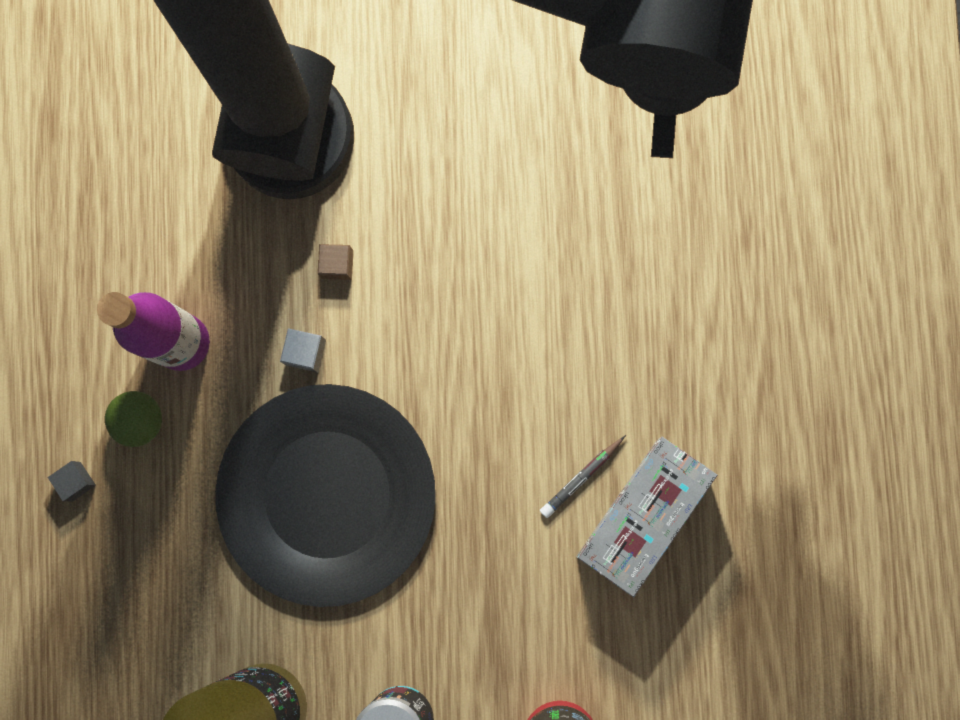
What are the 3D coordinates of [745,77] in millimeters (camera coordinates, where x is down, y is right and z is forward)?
(-294, 276, 1490)

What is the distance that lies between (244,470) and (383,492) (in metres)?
0.143

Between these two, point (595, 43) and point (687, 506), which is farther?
point (687, 506)

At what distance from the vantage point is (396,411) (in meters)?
1.453

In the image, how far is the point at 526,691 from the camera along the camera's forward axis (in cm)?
142.9

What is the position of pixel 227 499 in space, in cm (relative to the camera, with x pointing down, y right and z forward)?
(14.2, -25.6, 145.3)

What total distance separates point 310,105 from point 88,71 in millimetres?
299

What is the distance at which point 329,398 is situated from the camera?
4.791 ft

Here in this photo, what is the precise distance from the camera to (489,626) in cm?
143.8

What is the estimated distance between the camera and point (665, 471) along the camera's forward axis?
1368 mm

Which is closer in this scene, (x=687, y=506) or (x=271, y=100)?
(x=271, y=100)

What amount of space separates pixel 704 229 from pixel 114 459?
652 mm

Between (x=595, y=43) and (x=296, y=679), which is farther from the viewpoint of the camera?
(x=296, y=679)

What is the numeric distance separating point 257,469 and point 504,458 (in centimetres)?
25.2

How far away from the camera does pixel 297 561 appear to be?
1.448 meters

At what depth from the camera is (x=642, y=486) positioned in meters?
1.368

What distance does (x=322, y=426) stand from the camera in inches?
57.64
